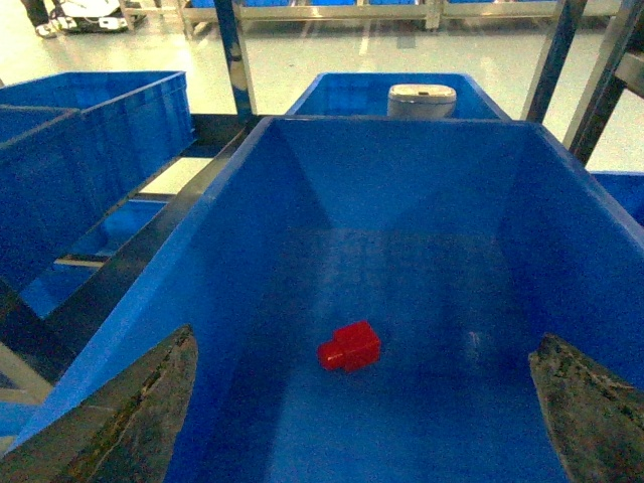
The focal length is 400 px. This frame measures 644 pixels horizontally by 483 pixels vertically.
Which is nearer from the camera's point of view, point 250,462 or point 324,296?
point 250,462

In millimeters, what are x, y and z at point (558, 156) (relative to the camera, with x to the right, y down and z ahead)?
(242, -98, 421)

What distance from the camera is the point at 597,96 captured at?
2.615 ft

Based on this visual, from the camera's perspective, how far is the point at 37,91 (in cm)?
91.1

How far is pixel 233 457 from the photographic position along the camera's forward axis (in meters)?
0.336

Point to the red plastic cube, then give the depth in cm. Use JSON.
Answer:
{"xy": [350, 346], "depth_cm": 39.4}

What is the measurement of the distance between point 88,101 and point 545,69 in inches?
42.46

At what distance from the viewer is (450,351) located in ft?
1.392

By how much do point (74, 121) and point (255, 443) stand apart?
519mm

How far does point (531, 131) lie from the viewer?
49.4cm

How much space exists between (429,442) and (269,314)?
8.76 inches

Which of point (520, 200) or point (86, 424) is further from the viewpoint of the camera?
point (520, 200)

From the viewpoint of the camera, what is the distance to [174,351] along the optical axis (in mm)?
84

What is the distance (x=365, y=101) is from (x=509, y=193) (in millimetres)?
487

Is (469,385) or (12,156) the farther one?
(12,156)

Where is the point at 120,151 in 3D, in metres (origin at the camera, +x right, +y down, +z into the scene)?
(-0.378, -0.177, 0.723)

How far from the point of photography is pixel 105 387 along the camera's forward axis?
7.4cm

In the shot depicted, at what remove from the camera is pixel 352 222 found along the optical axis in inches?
24.07
